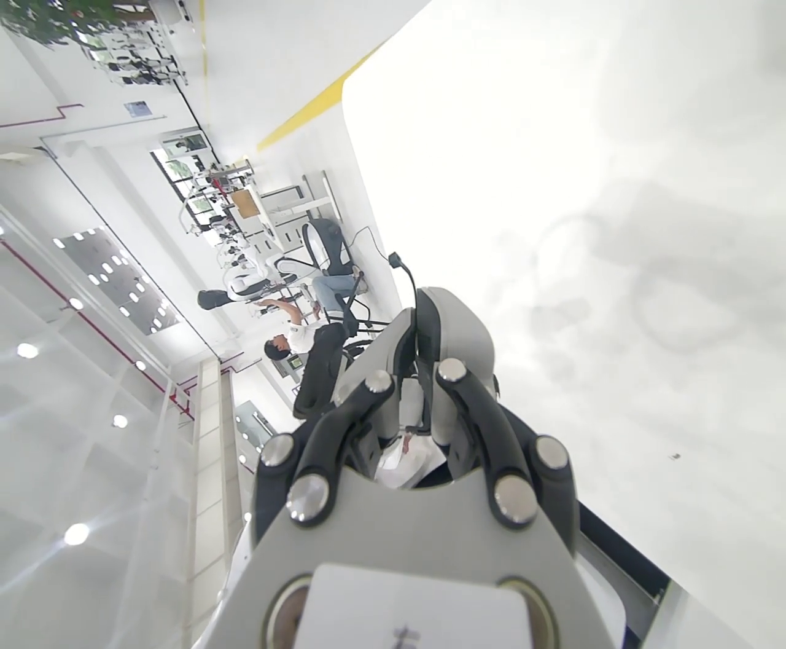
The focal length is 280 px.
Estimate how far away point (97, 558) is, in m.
3.015
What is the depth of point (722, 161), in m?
0.141
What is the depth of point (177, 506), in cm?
419.6
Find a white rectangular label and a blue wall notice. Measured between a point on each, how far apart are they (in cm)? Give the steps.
White rectangular label: at (407, 605), depth: about 4.3 cm
Blue wall notice: at (137, 108), depth: about 449.7 cm
Offset in the image plane: about 563.2 cm
Depth offset = 449.7 - 4.3 = 445.4 cm
Total distance = sqrt(offset in the image plane^2 + depth offset^2) = sqrt(563.2^2 + 445.4^2) = 718.0 cm
